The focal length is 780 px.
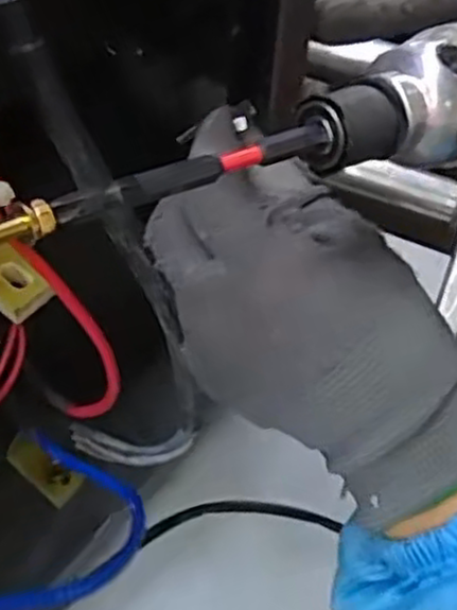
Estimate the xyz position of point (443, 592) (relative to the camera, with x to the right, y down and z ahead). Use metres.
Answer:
(0.062, 0.082, 0.235)

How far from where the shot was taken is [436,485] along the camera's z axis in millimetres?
242

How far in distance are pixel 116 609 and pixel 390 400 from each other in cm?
20.8

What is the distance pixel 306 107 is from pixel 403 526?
135 millimetres

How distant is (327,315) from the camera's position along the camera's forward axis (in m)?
0.24

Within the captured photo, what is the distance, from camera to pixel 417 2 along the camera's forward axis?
0.876 feet

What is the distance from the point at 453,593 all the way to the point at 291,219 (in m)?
0.12

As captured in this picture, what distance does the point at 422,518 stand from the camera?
24.9 cm

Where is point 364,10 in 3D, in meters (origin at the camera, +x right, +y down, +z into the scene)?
(0.048, -0.104, 0.268)

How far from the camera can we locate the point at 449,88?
0.745ft

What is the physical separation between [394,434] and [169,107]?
0.17 m

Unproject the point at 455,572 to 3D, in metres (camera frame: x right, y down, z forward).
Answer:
(0.066, 0.077, 0.239)

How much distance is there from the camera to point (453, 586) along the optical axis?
235mm

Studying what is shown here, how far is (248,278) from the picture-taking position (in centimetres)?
23.5

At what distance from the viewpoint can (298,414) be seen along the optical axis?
262mm

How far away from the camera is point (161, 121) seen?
33.6 cm

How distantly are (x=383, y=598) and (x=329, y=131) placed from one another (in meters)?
0.15

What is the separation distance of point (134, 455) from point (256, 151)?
17.9 centimetres
